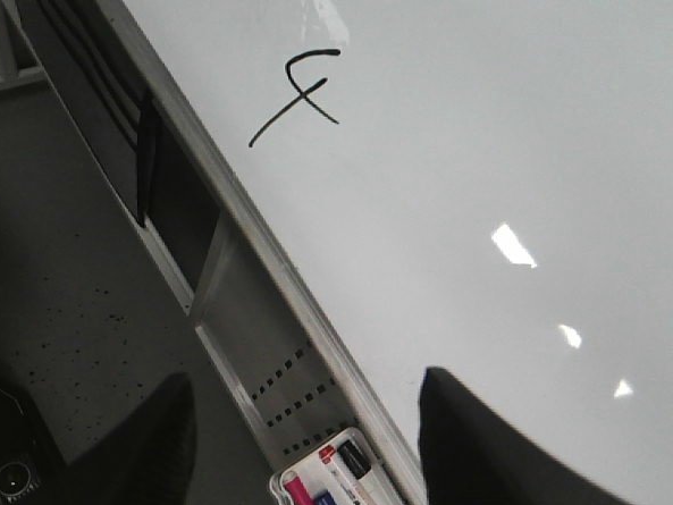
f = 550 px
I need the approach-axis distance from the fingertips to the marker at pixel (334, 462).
Only counting the approach direction, the marker at pixel (334, 462) is forward of the fingertip plane by 0.294 m.
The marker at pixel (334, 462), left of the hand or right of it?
From the hand's current position, the marker at pixel (334, 462) is to the right.
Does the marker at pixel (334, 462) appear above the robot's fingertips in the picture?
No.
